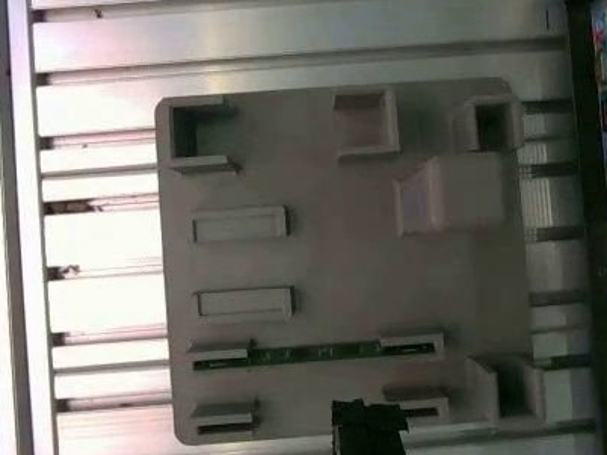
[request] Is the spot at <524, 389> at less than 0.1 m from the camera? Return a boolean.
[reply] false
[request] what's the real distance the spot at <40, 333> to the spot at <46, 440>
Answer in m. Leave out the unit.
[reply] 0.064
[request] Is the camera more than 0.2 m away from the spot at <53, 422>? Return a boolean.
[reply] true
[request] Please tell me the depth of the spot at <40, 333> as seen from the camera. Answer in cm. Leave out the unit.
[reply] 37.0
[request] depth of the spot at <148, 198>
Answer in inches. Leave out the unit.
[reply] 14.5
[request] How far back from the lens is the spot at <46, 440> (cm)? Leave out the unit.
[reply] 36.9
